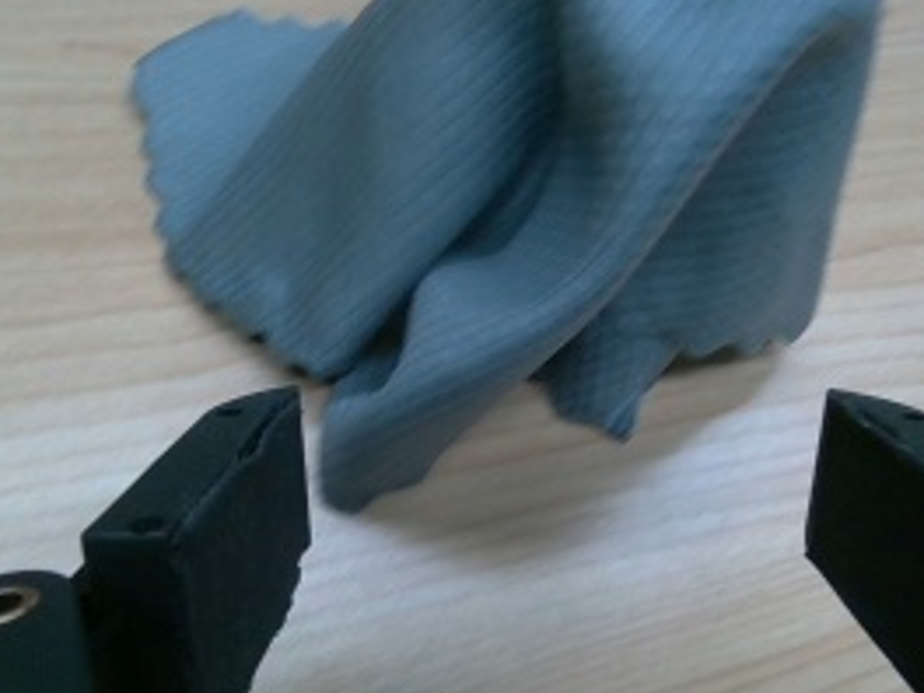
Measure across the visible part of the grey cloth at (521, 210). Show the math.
Real span ≈ 12.9 cm
Edges: (189, 285), (852, 136)
Span in pixels = √((852 − 189)² + (285 − 136)²) = 680 px
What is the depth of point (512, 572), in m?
0.14
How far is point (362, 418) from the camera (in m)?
0.13
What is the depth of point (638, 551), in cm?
14.0
